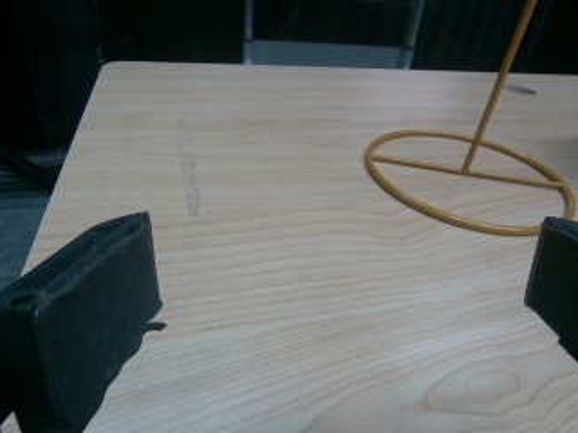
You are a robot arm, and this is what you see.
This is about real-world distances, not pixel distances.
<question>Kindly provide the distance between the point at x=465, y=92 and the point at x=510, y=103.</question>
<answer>approx. 5.8cm</answer>
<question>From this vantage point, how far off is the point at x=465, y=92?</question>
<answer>approx. 51.0cm</answer>
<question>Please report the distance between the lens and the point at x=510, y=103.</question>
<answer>approx. 48.9cm</answer>
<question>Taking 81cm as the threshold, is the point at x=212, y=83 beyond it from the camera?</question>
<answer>no</answer>
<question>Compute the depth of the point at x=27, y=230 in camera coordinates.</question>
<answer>approx. 118.4cm</answer>
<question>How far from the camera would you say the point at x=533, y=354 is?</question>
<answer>approx. 16.9cm</answer>
